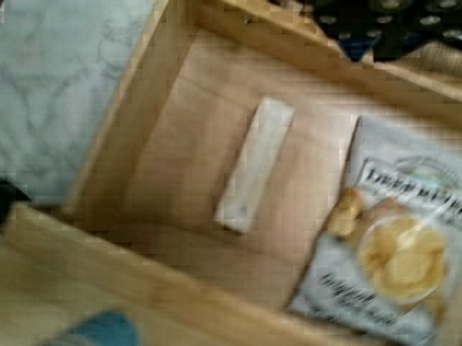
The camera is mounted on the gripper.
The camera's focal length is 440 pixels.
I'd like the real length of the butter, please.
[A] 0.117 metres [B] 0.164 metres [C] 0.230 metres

[A] 0.117 metres

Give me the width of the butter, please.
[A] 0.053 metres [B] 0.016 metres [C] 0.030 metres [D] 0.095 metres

[C] 0.030 metres

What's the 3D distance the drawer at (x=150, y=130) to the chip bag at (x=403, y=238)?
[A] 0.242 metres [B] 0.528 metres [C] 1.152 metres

[A] 0.242 metres

